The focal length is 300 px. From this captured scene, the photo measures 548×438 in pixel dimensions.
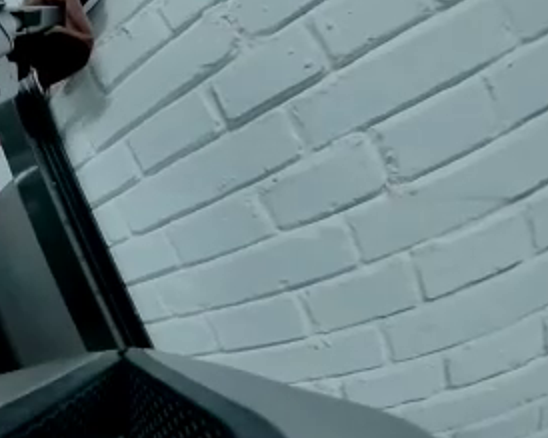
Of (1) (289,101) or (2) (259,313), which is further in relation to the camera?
(2) (259,313)

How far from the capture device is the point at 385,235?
32.6 cm

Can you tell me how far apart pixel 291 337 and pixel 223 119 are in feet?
0.853

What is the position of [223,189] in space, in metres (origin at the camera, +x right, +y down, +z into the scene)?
(-0.055, -0.033, 0.340)

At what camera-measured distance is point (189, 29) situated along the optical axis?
0.998ft

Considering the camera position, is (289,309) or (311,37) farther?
(289,309)

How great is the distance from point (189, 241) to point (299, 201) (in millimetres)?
137

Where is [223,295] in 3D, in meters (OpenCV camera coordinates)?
(-0.058, 0.093, 0.368)

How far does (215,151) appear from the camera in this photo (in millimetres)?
332

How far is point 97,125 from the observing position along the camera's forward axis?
34.4 centimetres

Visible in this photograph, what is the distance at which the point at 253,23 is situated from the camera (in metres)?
0.297

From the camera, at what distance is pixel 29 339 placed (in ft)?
2.417

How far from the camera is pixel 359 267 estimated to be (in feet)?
1.104

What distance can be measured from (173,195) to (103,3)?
28.3 cm

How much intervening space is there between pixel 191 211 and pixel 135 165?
95 mm

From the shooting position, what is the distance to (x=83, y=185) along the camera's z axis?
14.45 inches

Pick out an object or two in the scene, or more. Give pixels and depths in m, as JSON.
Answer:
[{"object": "cloth", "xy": [75, 31], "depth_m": 0.276}]
